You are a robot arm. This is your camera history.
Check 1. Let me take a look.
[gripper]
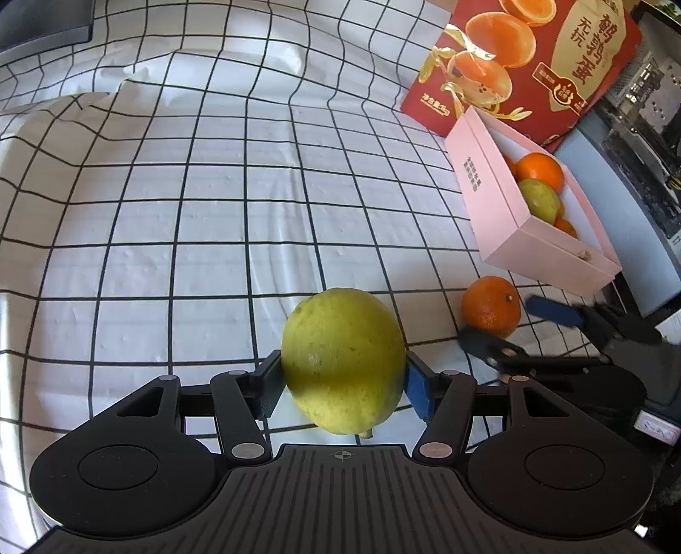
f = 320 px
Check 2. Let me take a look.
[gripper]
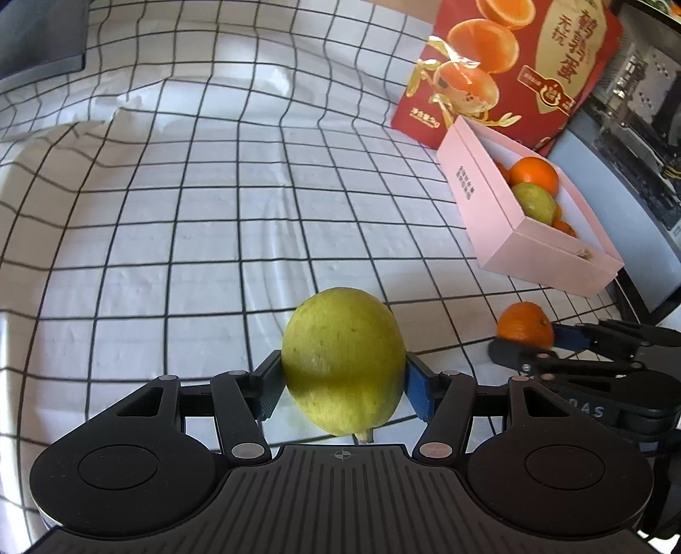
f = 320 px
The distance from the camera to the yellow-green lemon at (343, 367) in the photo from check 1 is 11.7 cm.
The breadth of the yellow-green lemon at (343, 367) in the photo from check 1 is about 5.1 cm.
